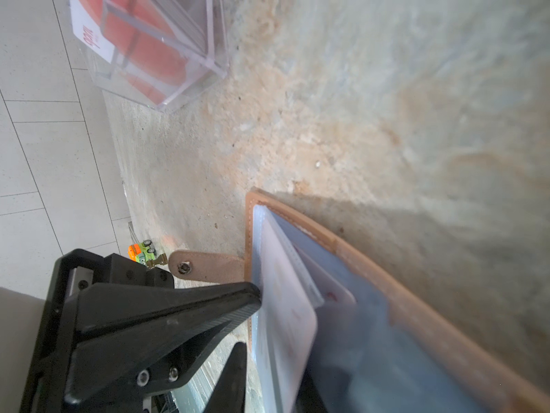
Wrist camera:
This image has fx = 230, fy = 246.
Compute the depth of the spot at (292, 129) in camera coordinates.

8.7 centimetres

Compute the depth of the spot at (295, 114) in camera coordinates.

8.5 centimetres

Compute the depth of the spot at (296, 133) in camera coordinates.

8.6 centimetres

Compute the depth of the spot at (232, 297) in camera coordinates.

11.3 centimetres

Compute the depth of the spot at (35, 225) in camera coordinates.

52.3 centimetres

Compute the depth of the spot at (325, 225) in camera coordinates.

8.4 centimetres

